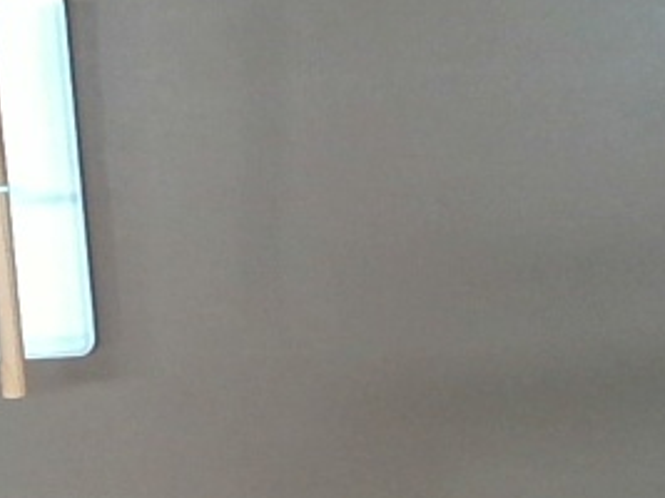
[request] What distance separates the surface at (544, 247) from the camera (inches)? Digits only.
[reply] 25.9
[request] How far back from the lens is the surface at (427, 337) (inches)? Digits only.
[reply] 25.9
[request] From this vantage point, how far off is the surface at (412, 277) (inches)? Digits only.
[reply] 25.7
